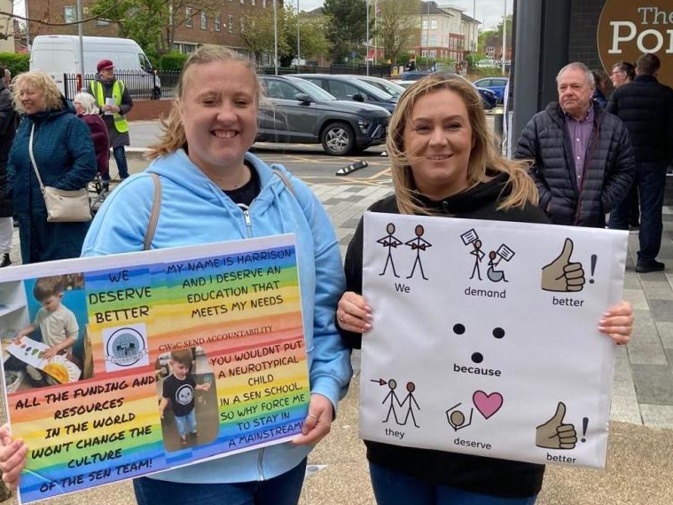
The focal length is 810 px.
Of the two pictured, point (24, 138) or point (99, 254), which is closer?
point (99, 254)

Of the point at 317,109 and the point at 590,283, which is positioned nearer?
the point at 590,283

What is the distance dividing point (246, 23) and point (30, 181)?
57945mm

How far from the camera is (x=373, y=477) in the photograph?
2.15 metres

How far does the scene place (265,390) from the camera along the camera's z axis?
1.94m

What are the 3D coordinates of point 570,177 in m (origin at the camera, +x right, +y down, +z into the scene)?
(1.55, -0.50, 5.37)

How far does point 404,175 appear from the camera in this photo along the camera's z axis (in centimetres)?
211

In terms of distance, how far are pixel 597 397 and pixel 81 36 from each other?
2039 centimetres

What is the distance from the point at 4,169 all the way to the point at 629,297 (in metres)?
5.24

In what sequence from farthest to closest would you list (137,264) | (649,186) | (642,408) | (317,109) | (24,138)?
(317,109) > (649,186) > (24,138) > (642,408) > (137,264)

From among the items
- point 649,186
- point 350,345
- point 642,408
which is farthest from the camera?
point 649,186

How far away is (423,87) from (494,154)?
26 centimetres

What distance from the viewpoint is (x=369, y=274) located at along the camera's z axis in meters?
2.01

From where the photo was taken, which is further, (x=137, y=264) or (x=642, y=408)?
(x=642, y=408)

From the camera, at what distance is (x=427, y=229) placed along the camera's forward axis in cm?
194

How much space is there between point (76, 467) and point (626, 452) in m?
2.97

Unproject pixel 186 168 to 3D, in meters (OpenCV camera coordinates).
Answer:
(-0.36, -0.20, 1.91)

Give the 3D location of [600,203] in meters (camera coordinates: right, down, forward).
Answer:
(1.75, -0.32, 5.36)

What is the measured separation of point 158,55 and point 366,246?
140 feet

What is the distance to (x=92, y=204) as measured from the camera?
8.60m

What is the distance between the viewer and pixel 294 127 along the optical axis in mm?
18656

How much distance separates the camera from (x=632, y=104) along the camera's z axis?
25.2 ft

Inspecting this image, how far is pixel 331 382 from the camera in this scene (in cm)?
206
